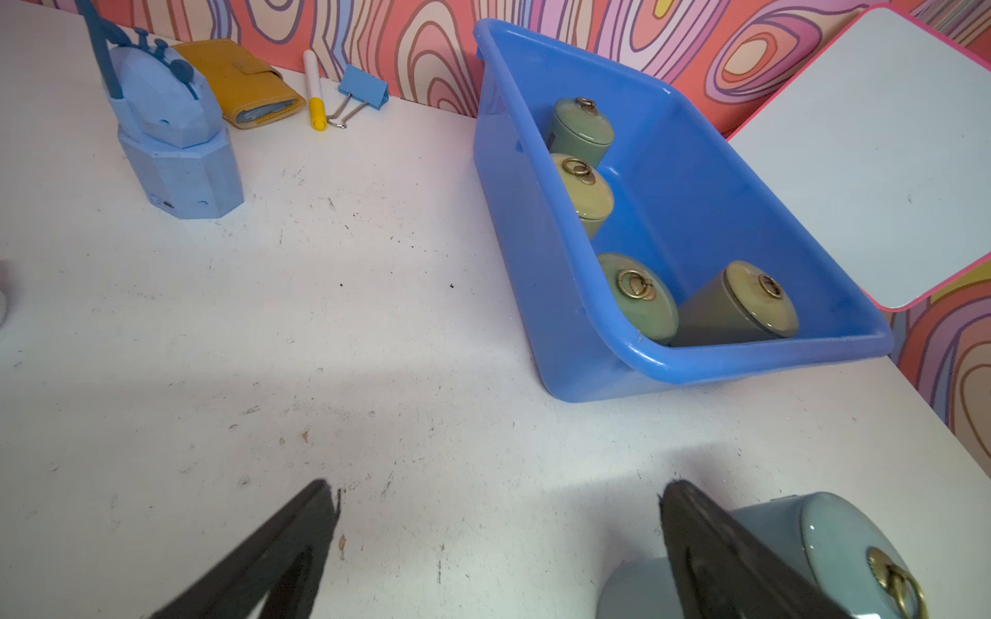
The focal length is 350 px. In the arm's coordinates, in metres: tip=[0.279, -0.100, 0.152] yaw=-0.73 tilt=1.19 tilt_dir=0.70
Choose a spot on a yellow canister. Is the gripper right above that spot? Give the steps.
Yellow canister: pixel (590, 192)
Where the gripper would land: (413, 558)
Offset right in the picture ≈ 0.099 m
Offset up in the picture ≈ 0.240 m
Picture right, in the arm's axes = (cos(yaw), sin(yaw)) = (cos(-0.73), sin(-0.73)) = (0.745, -0.667)
Picture up, in the arm's axes = (-sin(yaw), cos(yaw)) = (0.667, 0.745)
Move = offset right × picture right + offset up × picture up = 0.099 × (0.745, -0.667) + 0.240 × (0.667, 0.745) = (0.234, 0.113) m
Target = tip + move = (0.279, -0.100) + (0.234, 0.113) = (0.513, 0.013) m
Length of the move = √(0.234² + 0.113²) = 0.260 m
Lined up (within 0.02 m)? 0.260 ≥ 0.02, so no
